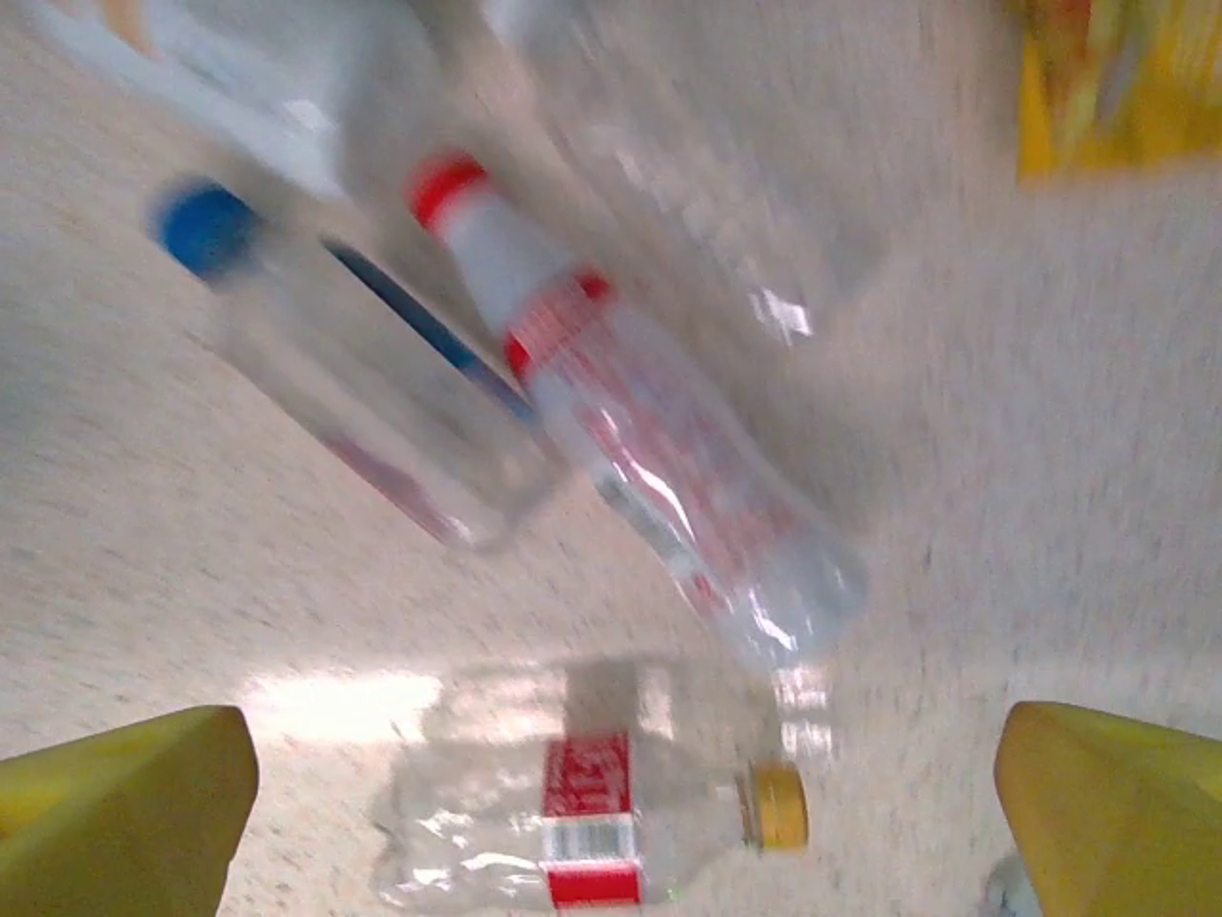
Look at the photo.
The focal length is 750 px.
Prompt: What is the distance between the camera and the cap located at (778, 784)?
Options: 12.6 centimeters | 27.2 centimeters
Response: 27.2 centimeters

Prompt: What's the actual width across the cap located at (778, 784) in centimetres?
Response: 1.7 centimeters

